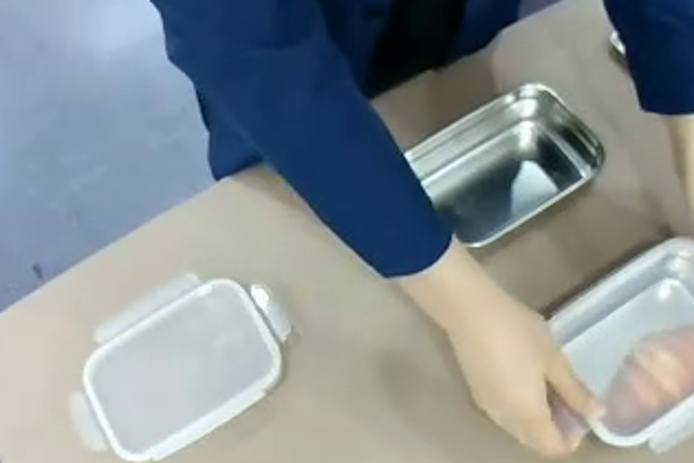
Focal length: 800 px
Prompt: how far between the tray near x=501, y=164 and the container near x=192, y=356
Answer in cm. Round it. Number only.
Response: 37

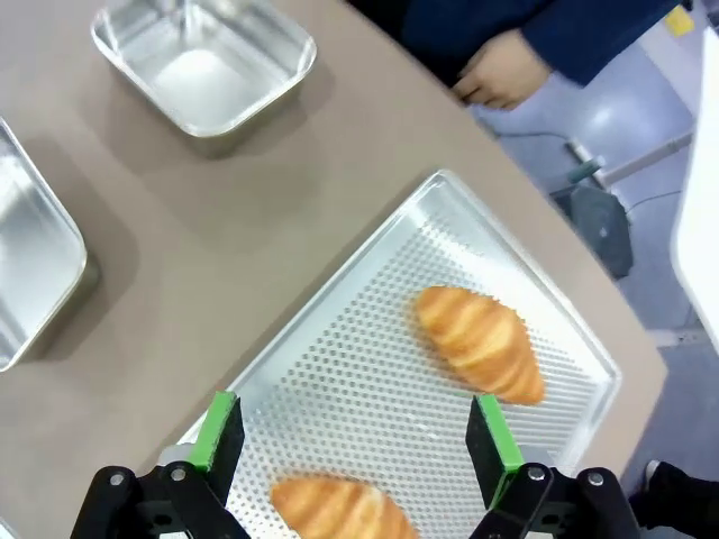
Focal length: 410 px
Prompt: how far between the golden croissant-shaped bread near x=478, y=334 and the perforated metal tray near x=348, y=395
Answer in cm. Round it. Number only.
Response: 11

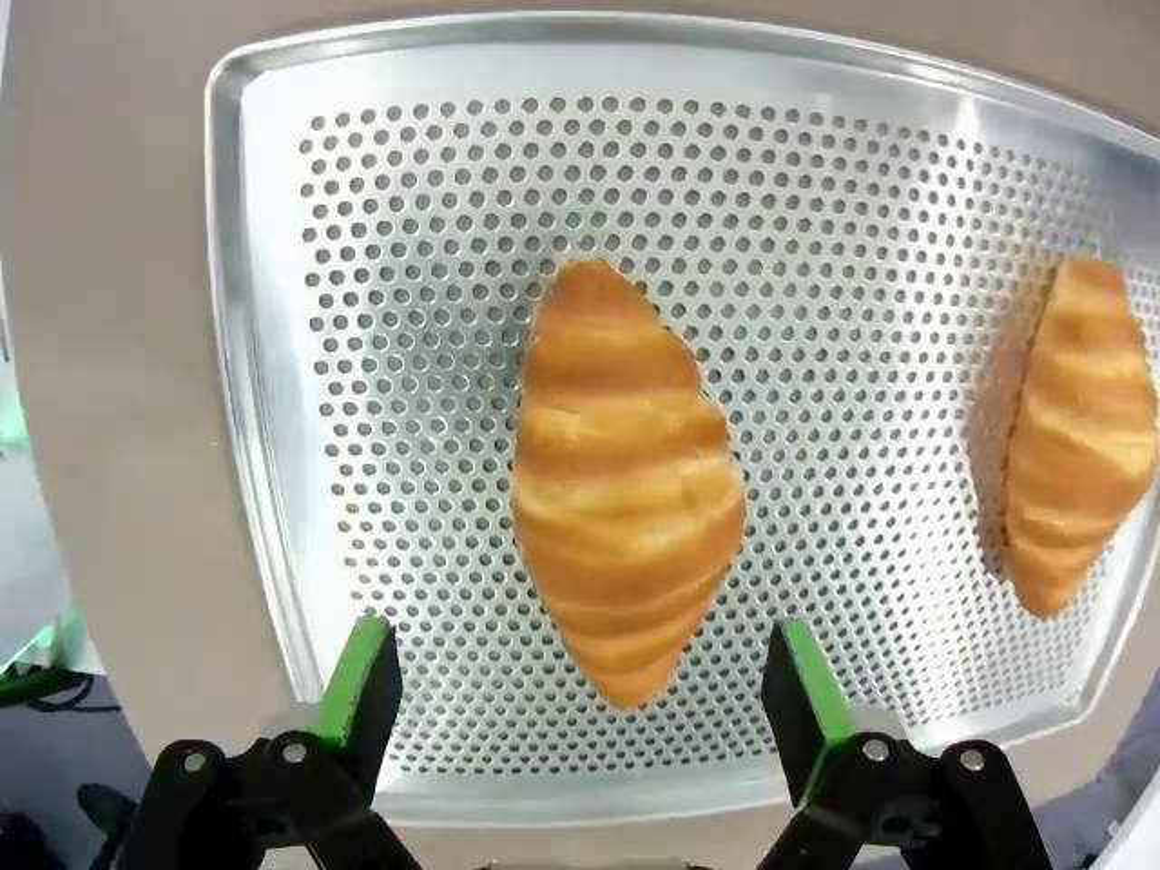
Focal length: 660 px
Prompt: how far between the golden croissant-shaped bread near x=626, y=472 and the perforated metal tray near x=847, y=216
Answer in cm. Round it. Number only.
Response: 11

